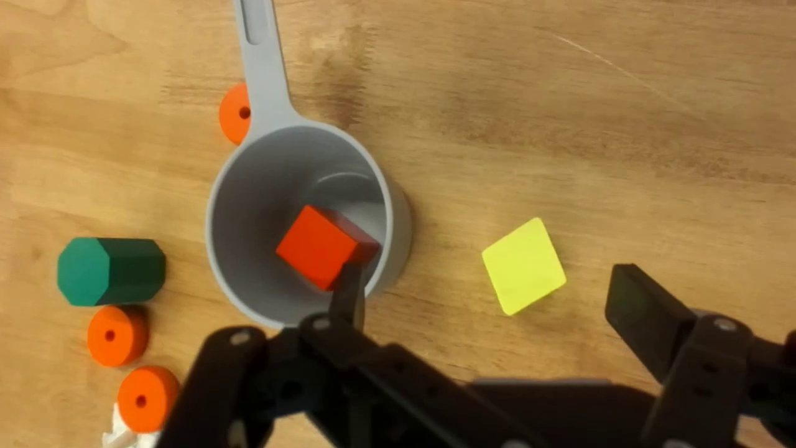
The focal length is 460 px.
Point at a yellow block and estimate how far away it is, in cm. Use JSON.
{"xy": [524, 267], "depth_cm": 18.7}
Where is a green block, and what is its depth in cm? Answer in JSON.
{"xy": [112, 271], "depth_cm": 24.0}
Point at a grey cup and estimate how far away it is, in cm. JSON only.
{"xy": [400, 233], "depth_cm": 19.4}
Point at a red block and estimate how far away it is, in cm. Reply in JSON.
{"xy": [316, 247], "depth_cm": 21.0}
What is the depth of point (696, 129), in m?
0.202
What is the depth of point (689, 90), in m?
0.204
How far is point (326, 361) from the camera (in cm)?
10.3
